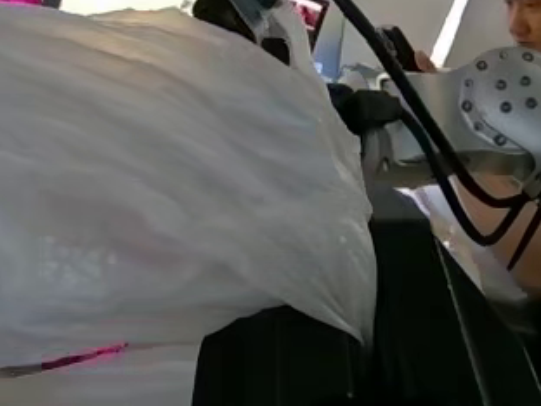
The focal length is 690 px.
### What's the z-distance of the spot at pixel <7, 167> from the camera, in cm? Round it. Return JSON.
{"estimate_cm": 8}

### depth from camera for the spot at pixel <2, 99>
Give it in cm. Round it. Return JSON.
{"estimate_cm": 8}

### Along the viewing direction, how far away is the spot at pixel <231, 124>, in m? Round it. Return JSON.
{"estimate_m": 0.08}

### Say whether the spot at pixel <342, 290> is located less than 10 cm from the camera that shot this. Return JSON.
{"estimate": true}

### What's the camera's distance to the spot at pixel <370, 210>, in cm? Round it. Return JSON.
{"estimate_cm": 8}

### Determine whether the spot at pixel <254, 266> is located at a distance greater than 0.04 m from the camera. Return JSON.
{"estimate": true}

